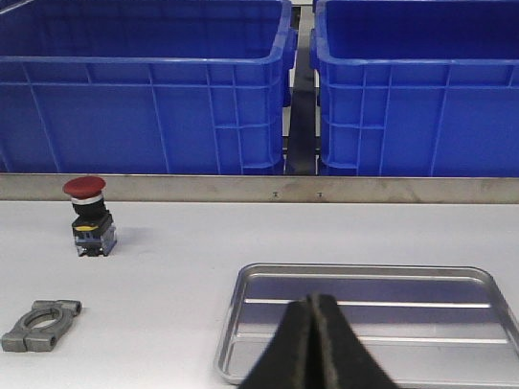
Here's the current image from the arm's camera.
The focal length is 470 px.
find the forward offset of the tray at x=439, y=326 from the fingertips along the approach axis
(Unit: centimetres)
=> 23.5 centimetres
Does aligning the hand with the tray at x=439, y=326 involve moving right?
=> yes
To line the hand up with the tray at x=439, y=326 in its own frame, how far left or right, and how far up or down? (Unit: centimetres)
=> 10.7 centimetres right and 16.1 centimetres down
